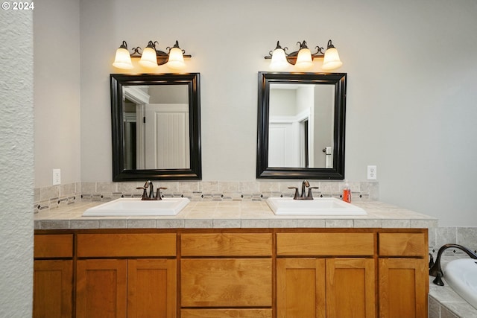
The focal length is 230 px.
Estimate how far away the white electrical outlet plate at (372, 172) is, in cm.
201.2
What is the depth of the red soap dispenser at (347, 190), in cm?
190.8
